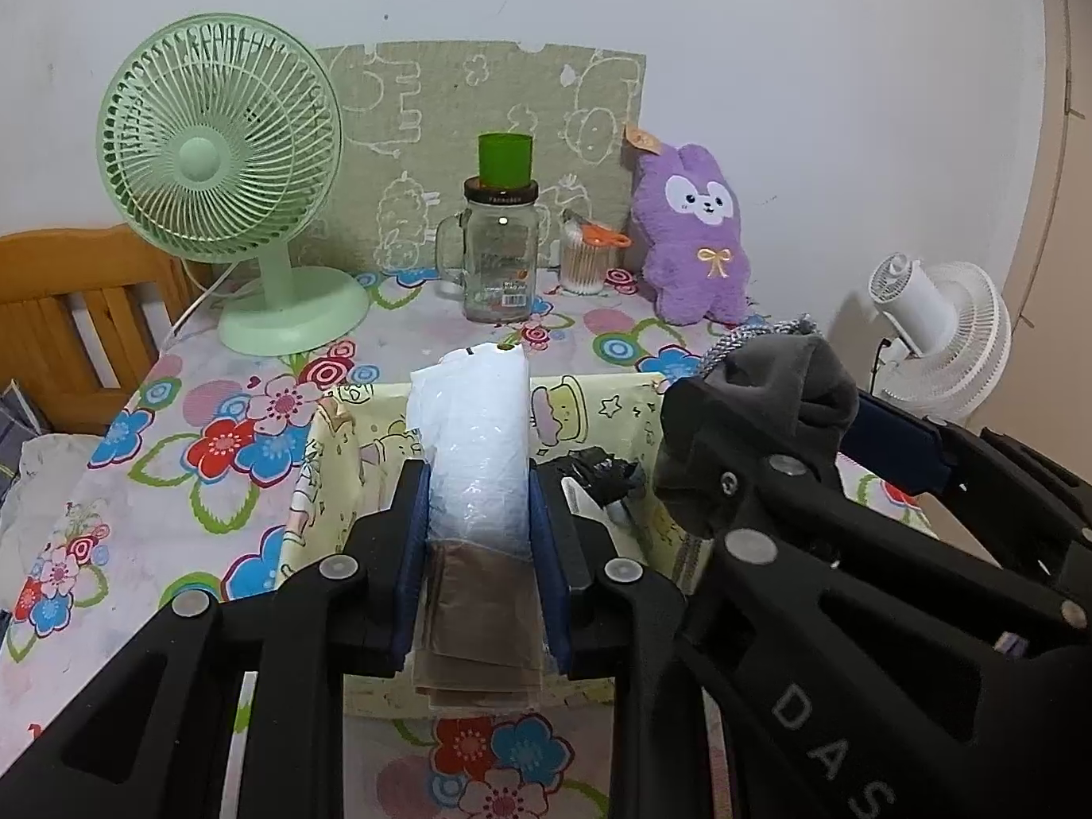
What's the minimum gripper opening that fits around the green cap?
~49mm

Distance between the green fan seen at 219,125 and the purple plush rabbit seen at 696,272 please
~478mm

